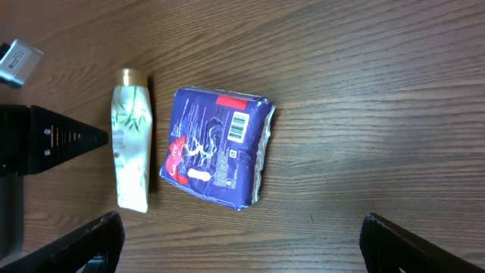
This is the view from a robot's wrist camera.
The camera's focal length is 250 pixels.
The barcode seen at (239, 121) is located 19 cm from the end effector's fingertips.
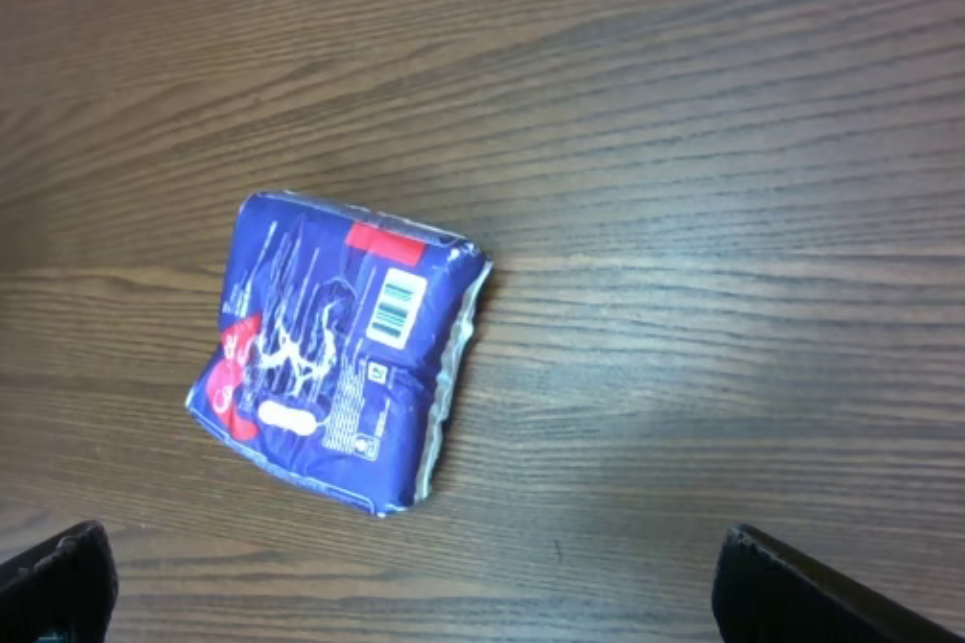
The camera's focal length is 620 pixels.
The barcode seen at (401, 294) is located 19 cm from the end effector's fingertips.
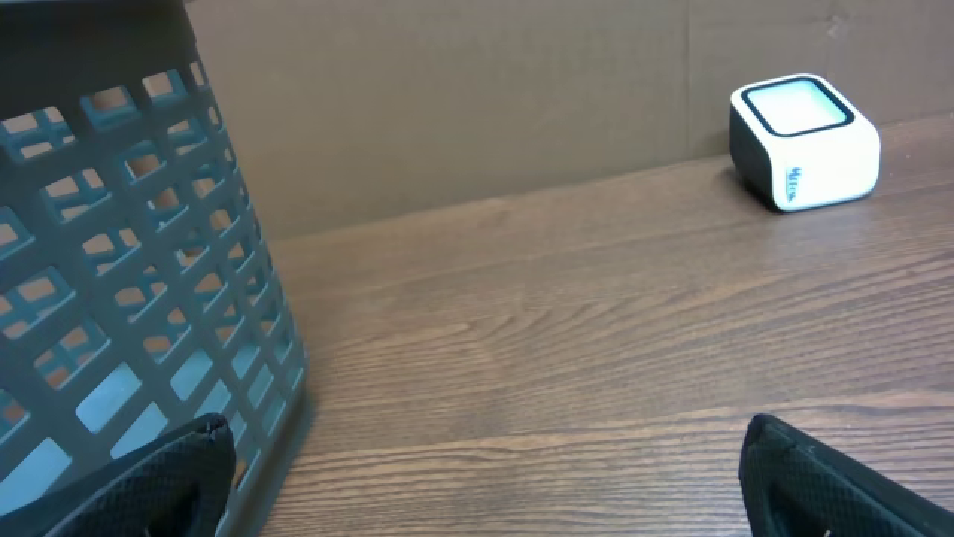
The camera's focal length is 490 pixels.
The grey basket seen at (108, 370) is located 18 cm from the end effector's fingertips.
